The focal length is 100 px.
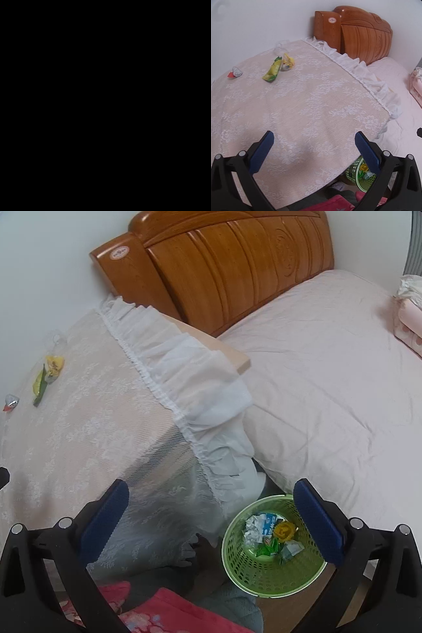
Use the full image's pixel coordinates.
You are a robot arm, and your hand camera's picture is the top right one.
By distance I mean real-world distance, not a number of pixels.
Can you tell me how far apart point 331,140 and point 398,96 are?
0.285 metres

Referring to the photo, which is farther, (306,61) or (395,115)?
(306,61)

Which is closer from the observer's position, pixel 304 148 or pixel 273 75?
pixel 304 148

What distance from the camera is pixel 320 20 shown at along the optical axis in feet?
1.241

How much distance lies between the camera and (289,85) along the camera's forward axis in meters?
0.293

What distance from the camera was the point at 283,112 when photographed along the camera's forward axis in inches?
9.57

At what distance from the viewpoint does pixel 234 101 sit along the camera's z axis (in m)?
0.251

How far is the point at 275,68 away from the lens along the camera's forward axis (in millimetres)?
300

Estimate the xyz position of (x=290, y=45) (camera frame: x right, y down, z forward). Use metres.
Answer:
(-0.136, -0.325, 0.453)

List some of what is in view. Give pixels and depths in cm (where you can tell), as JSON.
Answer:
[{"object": "lace-covered table", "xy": [299, 105]}, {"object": "basket", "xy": [355, 173], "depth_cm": 40.9}, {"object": "green-yellow wrapper", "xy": [273, 71], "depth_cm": 29.5}, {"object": "yellow wrapper", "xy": [287, 62], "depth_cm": 32.2}]

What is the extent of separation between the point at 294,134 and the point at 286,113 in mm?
59

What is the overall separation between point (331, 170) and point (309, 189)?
6.1 cm

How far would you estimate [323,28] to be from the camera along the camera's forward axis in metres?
0.407

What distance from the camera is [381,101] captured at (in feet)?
0.894

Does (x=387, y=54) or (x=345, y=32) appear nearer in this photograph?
(x=345, y=32)

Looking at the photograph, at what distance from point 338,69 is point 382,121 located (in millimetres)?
234

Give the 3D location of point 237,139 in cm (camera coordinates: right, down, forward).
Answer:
(-20.6, 9.1, 18.9)

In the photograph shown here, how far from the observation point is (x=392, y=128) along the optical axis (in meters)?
0.562
